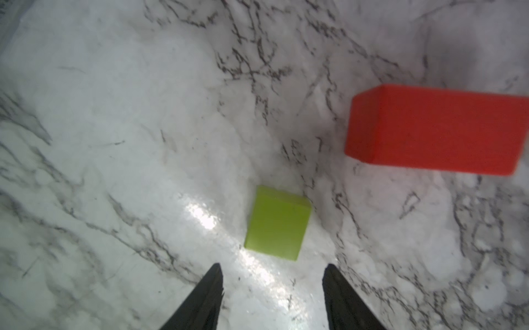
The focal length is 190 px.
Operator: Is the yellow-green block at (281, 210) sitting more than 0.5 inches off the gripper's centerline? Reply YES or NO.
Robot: YES.
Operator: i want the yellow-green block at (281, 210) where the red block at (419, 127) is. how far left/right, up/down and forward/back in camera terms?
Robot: Right: 2.1 inches, up: 1.4 inches and back: 0.9 inches.
